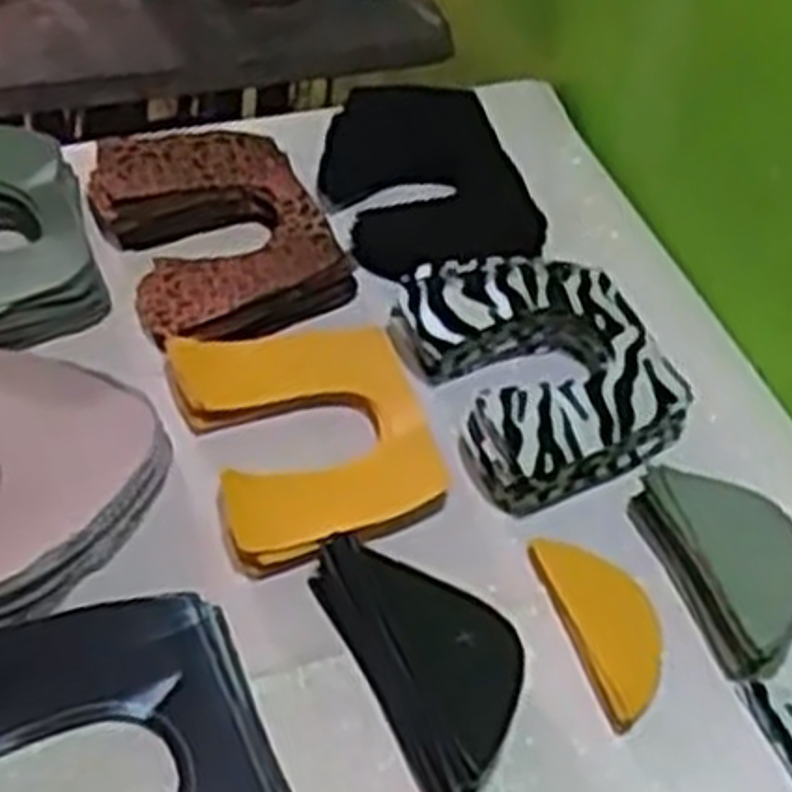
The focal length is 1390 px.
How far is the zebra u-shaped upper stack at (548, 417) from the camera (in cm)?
79.7
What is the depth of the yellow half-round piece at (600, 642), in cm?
70.8
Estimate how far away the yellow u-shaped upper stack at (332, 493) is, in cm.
76.8
